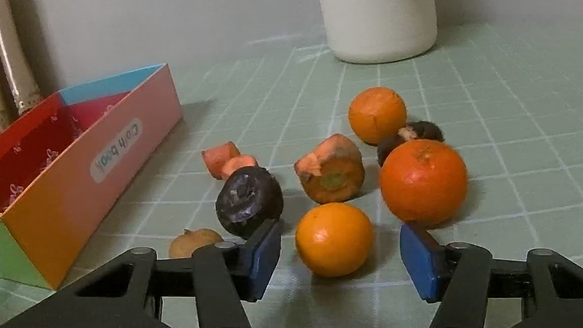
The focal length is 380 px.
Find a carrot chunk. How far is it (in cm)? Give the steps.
Position in the image: (331, 175)
Edge pixels: (305, 193), (360, 152)
Size in the image = √((360 - 305)² + (193 - 152)²) = 69 px
Real size ≈ 3.6 cm
Depth = focal length × real size / size in the image = 380 × 3.6 / 69 = 19.8 cm
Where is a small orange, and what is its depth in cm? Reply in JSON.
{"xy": [334, 239], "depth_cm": 14.8}
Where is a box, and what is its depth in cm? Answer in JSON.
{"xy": [87, 173], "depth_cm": 21.2}
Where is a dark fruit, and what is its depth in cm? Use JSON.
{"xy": [250, 203], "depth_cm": 18.1}
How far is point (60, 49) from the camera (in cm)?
60.0
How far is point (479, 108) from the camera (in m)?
0.273
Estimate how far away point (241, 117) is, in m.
0.336
